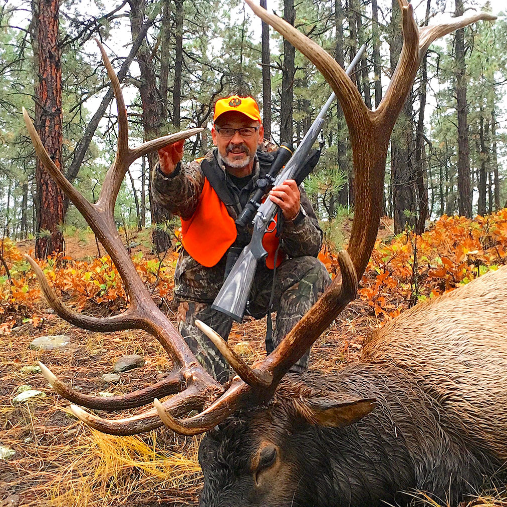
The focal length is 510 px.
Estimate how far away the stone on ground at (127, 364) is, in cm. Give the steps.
Edges: (113, 368), (143, 359)
Actual size ~ 29.2 cm
Size in the image = sqrt((143 - 113)**2 + (368 - 359)**2) = 31 px
Depth = focal length * actual size / size in the image = 510 * 29.2 / 31 = 480.4 cm
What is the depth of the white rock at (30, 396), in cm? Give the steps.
Edges: (12, 401), (43, 392)
Actual size ~ 25.5 cm
Size in the image = sqrt((43 - 12)**2 + (401 - 392)**2) = 32 px
Depth = focal length * actual size / size in the image = 510 * 25.5 / 32 = 406.4 cm
